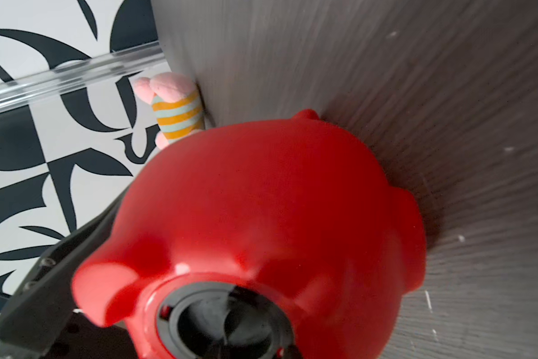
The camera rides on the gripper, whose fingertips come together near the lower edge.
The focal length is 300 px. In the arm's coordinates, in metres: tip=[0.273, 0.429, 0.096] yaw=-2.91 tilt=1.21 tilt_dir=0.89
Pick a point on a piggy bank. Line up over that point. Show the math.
Piggy bank: at (264, 247)
Going straight down, the gripper lands at: (457, 249)
Gap right in the image ~ -0.021 m
Gap up in the image ~ 0.032 m
Image right, in the arm's axes = (cos(yaw), sin(yaw)) = (cos(-2.91), sin(-2.91)) = (-0.973, -0.230)
Image up, in the arm's axes = (-sin(yaw), cos(yaw)) = (0.230, -0.973)
Move = gap right * image right + gap up * image up = -0.021 * (-0.973, -0.230) + 0.032 * (0.230, -0.973) = (0.028, -0.026) m
Goal = tip + move = (0.273, 0.429) + (0.028, -0.026) = (0.301, 0.403) m
Length of the move = sqrt(0.028**2 + (-0.026)**2) = 0.038 m
Lined up before moving (within 0.02 m)? 0.038 >= 0.02, so no
